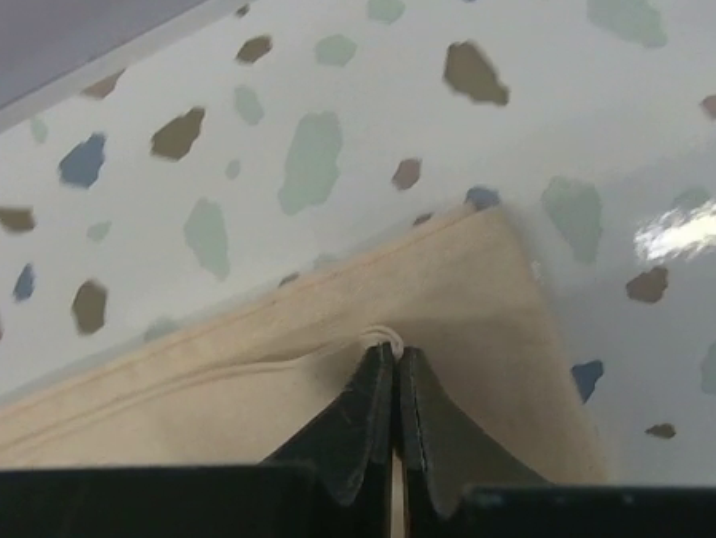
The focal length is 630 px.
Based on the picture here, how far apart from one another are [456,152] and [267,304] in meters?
0.06

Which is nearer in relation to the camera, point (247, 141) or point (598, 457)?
point (598, 457)

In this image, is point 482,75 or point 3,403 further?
point 3,403

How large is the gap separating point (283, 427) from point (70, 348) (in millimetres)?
72

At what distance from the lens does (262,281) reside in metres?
0.17

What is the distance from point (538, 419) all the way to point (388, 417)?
60 millimetres

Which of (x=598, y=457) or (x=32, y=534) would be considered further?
(x=598, y=457)

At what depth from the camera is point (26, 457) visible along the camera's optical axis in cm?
18.9

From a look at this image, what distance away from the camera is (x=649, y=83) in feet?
0.46

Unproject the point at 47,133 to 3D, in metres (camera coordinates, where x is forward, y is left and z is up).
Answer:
(0.190, 0.091, 0.040)

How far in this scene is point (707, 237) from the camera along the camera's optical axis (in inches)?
5.36

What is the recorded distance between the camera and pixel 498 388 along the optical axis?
0.15m

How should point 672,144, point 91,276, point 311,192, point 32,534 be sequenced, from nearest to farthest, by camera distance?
point 32,534 → point 672,144 → point 311,192 → point 91,276

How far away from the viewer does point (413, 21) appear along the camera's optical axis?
15.6cm

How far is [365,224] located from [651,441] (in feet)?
0.28

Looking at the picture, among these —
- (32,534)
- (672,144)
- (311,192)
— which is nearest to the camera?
(32,534)

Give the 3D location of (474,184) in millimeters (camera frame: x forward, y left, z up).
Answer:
(152, -28, 21)

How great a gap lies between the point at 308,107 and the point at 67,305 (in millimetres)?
93

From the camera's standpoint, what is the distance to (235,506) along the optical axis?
3.3 cm

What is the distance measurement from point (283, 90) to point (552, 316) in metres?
0.09

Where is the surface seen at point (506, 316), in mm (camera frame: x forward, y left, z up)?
(148, -36, -11)

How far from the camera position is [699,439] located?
5.40 inches

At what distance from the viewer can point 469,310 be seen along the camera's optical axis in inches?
5.95
